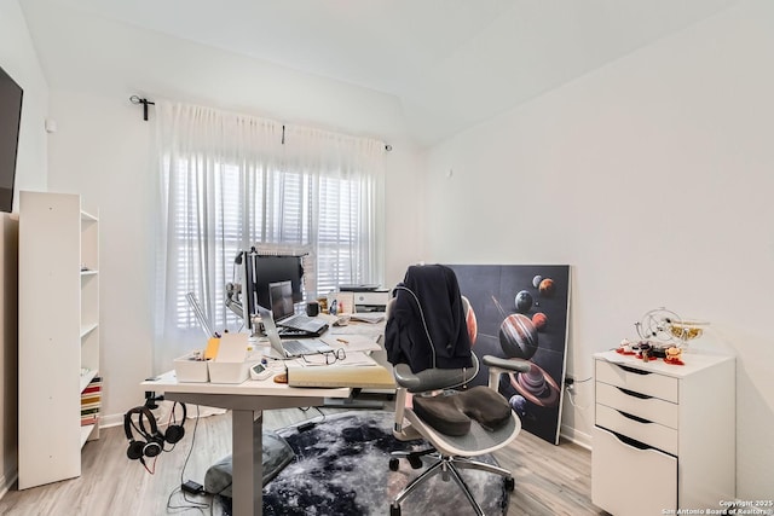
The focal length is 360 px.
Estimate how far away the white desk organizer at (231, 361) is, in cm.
145.5
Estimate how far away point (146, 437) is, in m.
1.354
